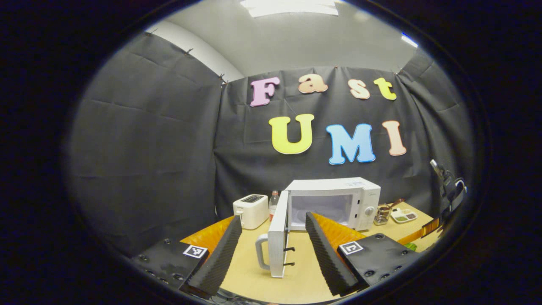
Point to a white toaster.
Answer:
(250, 210)

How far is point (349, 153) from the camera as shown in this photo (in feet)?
2.852

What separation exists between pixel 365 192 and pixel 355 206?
0.299ft

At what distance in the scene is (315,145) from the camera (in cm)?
94.5

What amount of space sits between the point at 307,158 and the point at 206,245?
3.061ft

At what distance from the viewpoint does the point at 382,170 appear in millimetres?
761

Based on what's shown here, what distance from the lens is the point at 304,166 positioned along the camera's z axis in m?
0.951

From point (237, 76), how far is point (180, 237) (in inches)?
123.92

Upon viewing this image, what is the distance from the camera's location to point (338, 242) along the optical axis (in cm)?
7.5

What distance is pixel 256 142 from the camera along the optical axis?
1.063 metres

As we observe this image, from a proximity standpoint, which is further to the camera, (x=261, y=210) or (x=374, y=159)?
(x=374, y=159)

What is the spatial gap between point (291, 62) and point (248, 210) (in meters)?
2.885

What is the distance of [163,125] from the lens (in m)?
0.685

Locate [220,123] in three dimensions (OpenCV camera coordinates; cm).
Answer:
(-48.5, -35.2, 120.2)

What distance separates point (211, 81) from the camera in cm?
115.0

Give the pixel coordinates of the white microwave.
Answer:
[334, 202]

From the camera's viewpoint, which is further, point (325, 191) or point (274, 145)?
point (274, 145)

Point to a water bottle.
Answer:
[273, 204]

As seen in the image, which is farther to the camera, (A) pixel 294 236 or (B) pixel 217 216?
(B) pixel 217 216

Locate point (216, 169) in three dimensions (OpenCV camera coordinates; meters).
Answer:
(-0.477, 0.137, 1.114)
